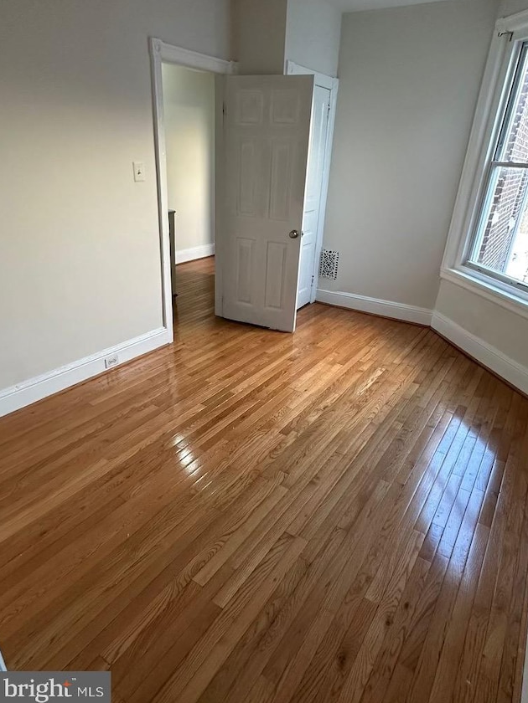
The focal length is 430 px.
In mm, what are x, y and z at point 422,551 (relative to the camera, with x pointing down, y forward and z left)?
(847, 1825, -673)

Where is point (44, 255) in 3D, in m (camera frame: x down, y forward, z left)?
(-0.57, 2.56, 1.31)

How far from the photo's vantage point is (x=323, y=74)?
3844 millimetres

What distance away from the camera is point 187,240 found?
20.6 feet

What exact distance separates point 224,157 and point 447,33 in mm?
2073

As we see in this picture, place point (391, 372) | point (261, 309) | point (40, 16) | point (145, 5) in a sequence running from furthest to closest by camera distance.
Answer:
point (261, 309) → point (391, 372) → point (145, 5) → point (40, 16)

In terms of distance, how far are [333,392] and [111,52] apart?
255 centimetres

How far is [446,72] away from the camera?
3605mm

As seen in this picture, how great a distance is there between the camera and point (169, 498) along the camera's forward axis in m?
2.03

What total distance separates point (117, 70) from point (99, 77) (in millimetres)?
150

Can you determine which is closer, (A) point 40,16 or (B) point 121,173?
(A) point 40,16

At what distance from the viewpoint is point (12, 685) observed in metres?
1.27

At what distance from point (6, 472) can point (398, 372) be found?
8.79ft

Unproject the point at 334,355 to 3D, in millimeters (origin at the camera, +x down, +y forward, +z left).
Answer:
(32, 3634, -598)

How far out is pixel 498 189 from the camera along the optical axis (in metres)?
3.56

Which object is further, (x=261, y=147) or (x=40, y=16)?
(x=261, y=147)

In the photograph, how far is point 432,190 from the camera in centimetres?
395

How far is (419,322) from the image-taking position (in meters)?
4.39

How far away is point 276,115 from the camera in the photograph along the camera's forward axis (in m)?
3.38

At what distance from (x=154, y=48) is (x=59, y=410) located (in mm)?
2402

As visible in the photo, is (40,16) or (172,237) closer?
(40,16)

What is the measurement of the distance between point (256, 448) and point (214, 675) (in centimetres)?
115

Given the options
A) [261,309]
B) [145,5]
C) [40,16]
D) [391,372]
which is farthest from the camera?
[261,309]
